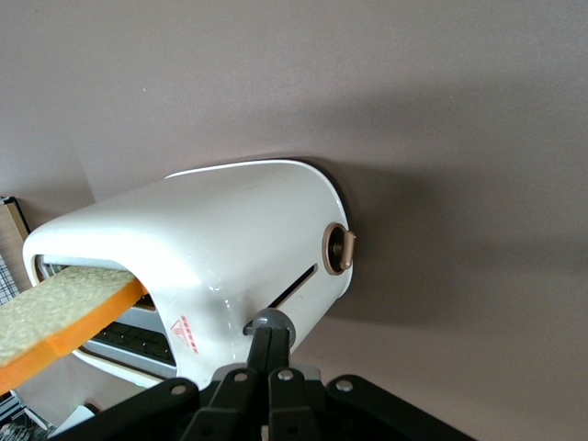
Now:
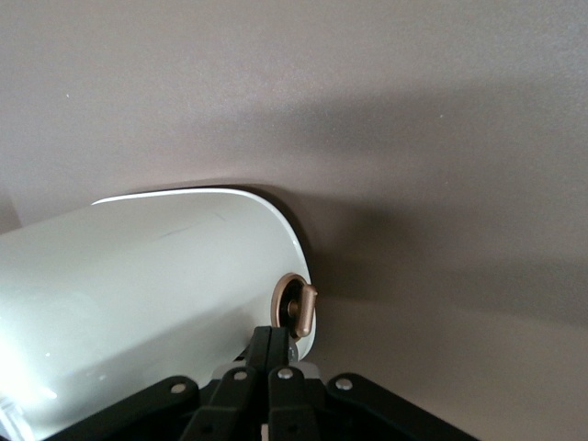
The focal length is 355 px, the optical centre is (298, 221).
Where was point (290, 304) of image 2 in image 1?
[335, 245]
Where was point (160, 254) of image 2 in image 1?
[247, 201]
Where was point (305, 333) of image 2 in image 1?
[347, 266]
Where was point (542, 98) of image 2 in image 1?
[526, 81]
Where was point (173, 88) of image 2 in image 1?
[236, 81]
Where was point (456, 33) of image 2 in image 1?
[461, 34]
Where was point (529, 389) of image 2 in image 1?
[522, 309]
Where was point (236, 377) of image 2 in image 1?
on the gripper
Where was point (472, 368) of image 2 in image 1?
[478, 296]
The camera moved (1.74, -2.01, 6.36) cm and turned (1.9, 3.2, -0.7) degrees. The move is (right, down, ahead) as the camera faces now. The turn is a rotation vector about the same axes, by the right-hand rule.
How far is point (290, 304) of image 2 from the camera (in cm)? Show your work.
Match in image 1: (335, 245)
Lens distortion: small
Without the rotation = (335, 245) rotated by (-1.9, -3.2, 0.7) degrees = (315, 257)
Parallax in y = 257 - 304 = -47 px
Pixels from centre = 257 - 221 = 36 px
Depth = (focal length * move down - pixels from centre * move ahead) / parallax = (355 * (-2.01) - 36 * 6.36) / (-47) = (-713.55 - 228.96) / (-47) = -942.51 / (-47) = 20.1 cm
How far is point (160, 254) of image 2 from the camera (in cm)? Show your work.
Match in image 1: (247, 201)
Lens distortion: small
Without the rotation = (247, 201) rotated by (-1.9, -3.2, 0.7) degrees = (227, 212)
Parallax in x = 227 - 160 = 67 px
Pixels from centre = 227 - 298 = -71 px
Depth = (focal length * move right - pixels from centre * move ahead) / parallax = (355 * 1.74 - (-71) * 6.36) / 67 = (617.7 - (-451.56)) / 67 = 1069.26 / 67 = 16.0 cm
